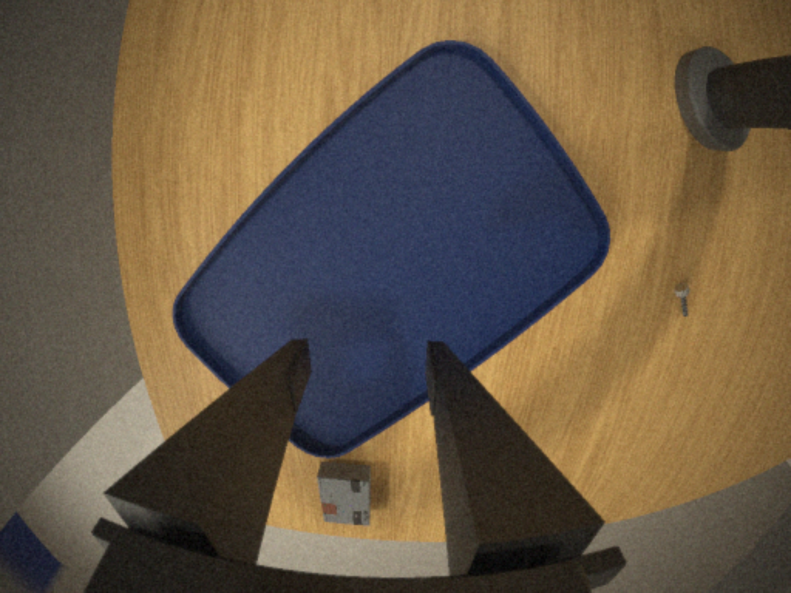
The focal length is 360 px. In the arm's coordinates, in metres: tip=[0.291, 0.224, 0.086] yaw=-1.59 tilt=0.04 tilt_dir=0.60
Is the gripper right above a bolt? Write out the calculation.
Bolt: pixel (682, 292)
Spot straight below the gripper: (382, 279)
Offset right in the image ≈ 0.247 m
Offset up in the image ≈ 0.000 m
Image right, in the arm's axes = (cos(yaw), sin(yaw)) = (cos(-1.59), sin(-1.59)) = (-0.019, -1.000)
Image up, in the arm's axes = (-sin(yaw), cos(yaw)) = (1.000, -0.019)
Move = offset right × image right + offset up × image up = 0.247 × (-0.019, -1.000) + 0.000 × (1.000, -0.019) = (-0.005, -0.247) m
New position = tip + move = (0.291, 0.224) + (-0.005, -0.247) = (0.286, -0.023) m
Length of the move = √((-0.005)² + (-0.247)²) = 0.247 m
Lined up (within 0.02 m)? 0.247 ≥ 0.02, so no
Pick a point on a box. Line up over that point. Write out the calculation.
Box: pixel (345, 493)
Spot straight below the gripper: (382, 279)
Offset right in the image ≈ -0.034 m
Offset up in the image ≈ -0.199 m
Image right, in the arm's axes = (cos(yaw), sin(yaw)) = (cos(-1.59), sin(-1.59)) = (-0.019, -1.000)
Image up, in the arm's axes = (-sin(yaw), cos(yaw)) = (1.000, -0.019)
Move = offset right × image right + offset up × image up = -0.034 × (-0.019, -1.000) + (-0.199) × (1.000, -0.019) = (-0.198, 0.038) m
New position = tip + move = (0.291, 0.224) + (-0.198, 0.038) = (0.093, 0.262) m
Length of the move = √((-0.198)² + 0.038²) = 0.202 m
Already lined up (within 0.02 m)? 0.202 ≥ 0.02, so no
